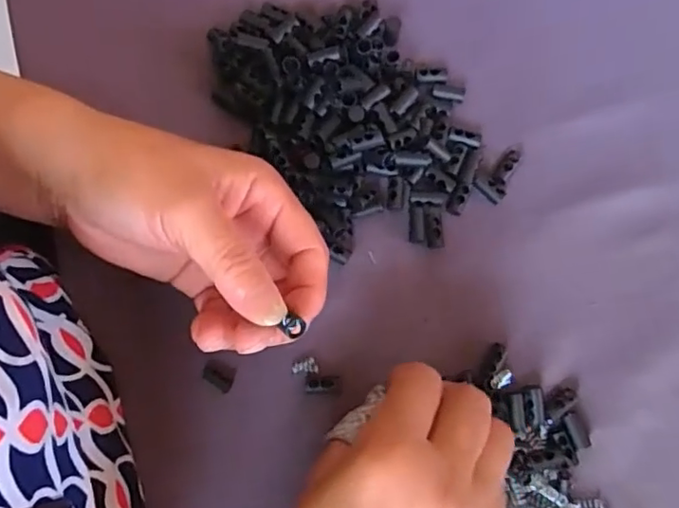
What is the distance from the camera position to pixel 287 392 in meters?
0.296

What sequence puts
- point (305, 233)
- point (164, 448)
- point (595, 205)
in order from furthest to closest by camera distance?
point (595, 205) > point (164, 448) > point (305, 233)

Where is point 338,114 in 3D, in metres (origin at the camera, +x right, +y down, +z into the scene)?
(-0.001, -0.077, 0.314)

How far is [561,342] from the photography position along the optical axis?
302 mm

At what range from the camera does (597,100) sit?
330mm

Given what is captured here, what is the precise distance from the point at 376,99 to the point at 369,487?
0.200 m

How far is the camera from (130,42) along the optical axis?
36.9 centimetres

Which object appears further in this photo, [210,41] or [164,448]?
[210,41]

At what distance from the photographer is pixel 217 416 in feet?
0.964

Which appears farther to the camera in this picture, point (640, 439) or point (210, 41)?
point (210, 41)

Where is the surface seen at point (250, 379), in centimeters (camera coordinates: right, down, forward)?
(-4.7, 6.6, 30.0)

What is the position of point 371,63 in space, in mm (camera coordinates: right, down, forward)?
(18, -106, 317)

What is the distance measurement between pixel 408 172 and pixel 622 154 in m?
0.124

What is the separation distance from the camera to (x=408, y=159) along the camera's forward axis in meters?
0.308

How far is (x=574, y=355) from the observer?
30.0 centimetres

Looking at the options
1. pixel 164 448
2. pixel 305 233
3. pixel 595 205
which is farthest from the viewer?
pixel 595 205

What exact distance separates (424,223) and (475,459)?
12.9cm

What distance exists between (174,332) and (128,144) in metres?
0.121

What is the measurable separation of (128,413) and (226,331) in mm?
96

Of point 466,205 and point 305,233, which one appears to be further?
point 466,205

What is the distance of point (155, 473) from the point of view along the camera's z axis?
282 millimetres

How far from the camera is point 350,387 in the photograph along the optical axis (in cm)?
29.3
